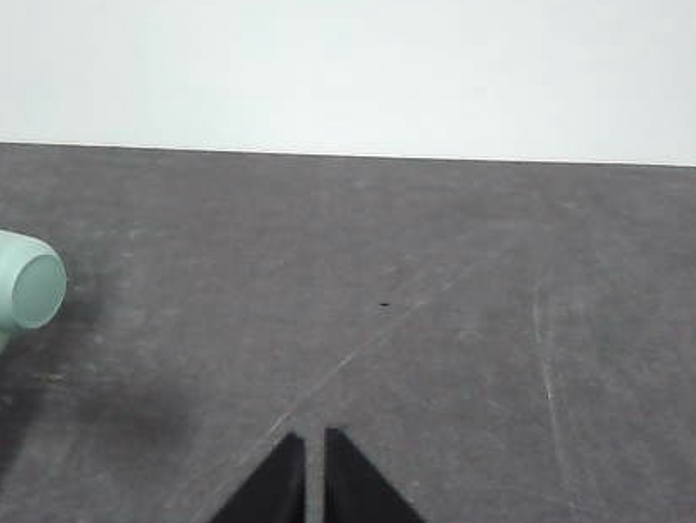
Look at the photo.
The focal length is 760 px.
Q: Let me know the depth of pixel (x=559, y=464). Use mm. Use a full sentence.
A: From the viewpoint of this photo, pixel (x=559, y=464) is 353 mm away.
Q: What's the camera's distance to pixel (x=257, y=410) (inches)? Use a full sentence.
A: The z-distance from the camera to pixel (x=257, y=410) is 14.6 in.
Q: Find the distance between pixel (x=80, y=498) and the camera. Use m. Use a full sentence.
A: The z-distance from the camera to pixel (x=80, y=498) is 0.309 m.
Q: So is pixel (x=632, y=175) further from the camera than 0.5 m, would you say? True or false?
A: True
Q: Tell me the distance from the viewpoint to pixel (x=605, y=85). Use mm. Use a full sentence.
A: Pixel (x=605, y=85) has a depth from the camera of 724 mm.
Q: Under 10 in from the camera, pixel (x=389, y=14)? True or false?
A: False
